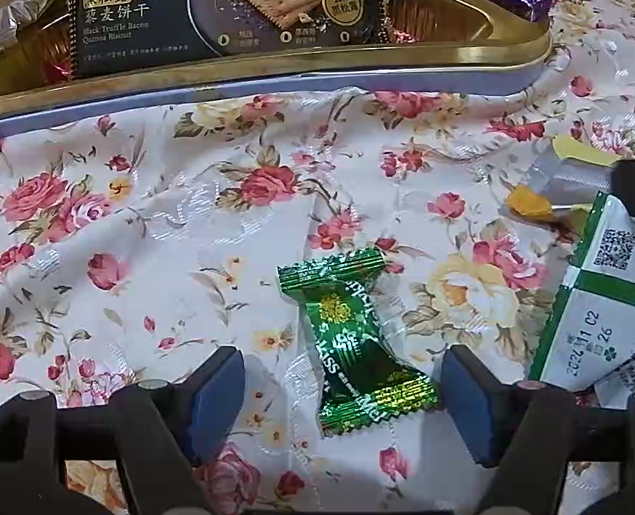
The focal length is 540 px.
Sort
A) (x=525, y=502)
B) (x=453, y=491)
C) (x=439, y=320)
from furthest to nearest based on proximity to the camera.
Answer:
(x=439, y=320) → (x=453, y=491) → (x=525, y=502)

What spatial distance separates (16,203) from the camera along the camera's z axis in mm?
204

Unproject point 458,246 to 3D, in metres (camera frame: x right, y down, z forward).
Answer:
(0.050, -0.004, 0.190)

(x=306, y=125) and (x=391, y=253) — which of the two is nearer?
(x=391, y=253)

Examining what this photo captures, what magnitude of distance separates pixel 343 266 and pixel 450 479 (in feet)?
0.25

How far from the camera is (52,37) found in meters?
0.21

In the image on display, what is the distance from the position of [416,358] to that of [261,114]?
0.364 feet

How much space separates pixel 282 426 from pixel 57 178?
0.465 ft

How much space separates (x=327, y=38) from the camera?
20.7 centimetres

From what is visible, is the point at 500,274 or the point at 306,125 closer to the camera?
the point at 500,274

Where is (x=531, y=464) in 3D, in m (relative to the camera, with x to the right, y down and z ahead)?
(0.031, 0.031, 0.072)

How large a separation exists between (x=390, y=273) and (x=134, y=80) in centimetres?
12.6

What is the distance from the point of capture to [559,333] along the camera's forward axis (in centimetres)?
15.2

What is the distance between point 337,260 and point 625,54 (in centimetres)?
20.2

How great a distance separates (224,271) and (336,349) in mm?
51

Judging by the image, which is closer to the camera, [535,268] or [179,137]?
[535,268]

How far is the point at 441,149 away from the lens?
211 millimetres

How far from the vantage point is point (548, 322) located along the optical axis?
0.516ft

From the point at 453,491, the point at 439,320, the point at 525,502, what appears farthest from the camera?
the point at 439,320

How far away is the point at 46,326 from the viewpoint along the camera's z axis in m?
0.17

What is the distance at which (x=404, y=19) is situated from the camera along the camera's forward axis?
22.1 centimetres

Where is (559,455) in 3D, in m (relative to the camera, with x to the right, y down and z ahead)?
(0.037, 0.031, 0.074)

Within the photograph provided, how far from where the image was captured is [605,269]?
14.7 centimetres
